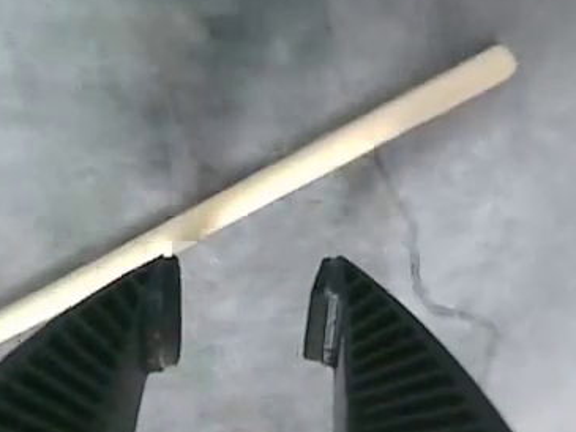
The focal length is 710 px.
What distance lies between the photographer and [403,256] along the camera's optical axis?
0.149 metres

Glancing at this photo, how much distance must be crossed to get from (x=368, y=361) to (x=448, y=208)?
47mm

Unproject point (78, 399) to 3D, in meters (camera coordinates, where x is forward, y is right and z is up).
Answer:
(0.095, -0.028, -0.024)

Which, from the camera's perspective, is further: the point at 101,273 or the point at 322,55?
the point at 101,273

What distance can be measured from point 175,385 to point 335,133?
76 millimetres

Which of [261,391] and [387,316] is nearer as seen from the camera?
[387,316]

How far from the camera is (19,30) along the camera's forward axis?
4.01 inches

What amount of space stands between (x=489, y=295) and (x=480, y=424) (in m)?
0.073

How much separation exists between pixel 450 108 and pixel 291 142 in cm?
2.8

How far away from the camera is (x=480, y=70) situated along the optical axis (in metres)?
0.121

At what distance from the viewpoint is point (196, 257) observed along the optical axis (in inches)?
5.49

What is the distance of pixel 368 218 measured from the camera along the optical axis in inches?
5.50

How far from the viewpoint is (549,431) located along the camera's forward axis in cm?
20.9

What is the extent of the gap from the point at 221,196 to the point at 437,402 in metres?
0.053

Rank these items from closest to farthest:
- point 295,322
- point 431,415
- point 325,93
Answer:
point 431,415 → point 325,93 → point 295,322

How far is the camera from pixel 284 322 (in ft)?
0.516

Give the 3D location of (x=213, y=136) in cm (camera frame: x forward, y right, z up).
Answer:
(12.0, -1.3, 1.4)

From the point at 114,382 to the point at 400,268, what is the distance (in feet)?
0.235

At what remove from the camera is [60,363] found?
0.328ft

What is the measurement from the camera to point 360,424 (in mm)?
94

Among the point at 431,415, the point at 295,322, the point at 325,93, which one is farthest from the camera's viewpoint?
the point at 295,322

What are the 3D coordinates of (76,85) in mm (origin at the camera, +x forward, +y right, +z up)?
(109, -33, 21)

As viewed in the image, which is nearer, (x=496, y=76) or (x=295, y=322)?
(x=496, y=76)
